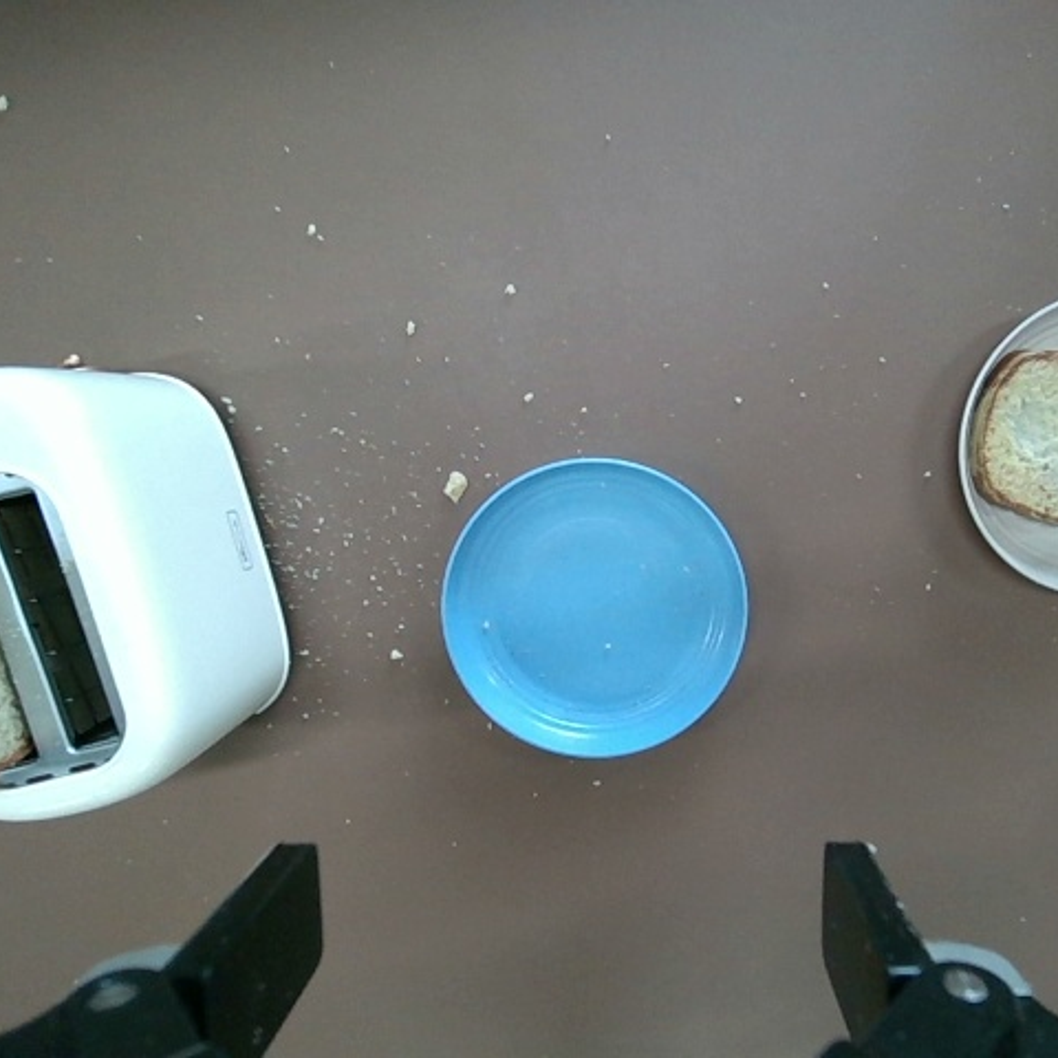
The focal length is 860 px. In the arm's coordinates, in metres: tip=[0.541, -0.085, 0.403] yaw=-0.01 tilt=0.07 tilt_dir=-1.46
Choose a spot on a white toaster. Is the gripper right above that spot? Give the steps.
White toaster: at (89, 494)
Spot straight below the gripper: (608, 535)
Gap right in the image ≈ -0.241 m
Gap up in the image ≈ 0.048 m
Image right, in the arm's axes = (cos(yaw), sin(yaw)) = (cos(-0.01), sin(-0.01)) = (1.000, -0.010)
Image up, in the arm's axes = (-sin(yaw), cos(yaw)) = (0.010, 1.000)
Move = gap right × image right + gap up × image up = -0.241 × (1.000, -0.010) + 0.048 × (0.010, 1.000) = (-0.241, 0.050) m
New position = tip + move = (0.541, -0.085) + (-0.241, 0.050) = (0.300, -0.035) m
Distance to move = √((-0.241)² + 0.050²) = 0.246 m
Lined up (within 0.02 m)? 0.246 ≥ 0.02, so no
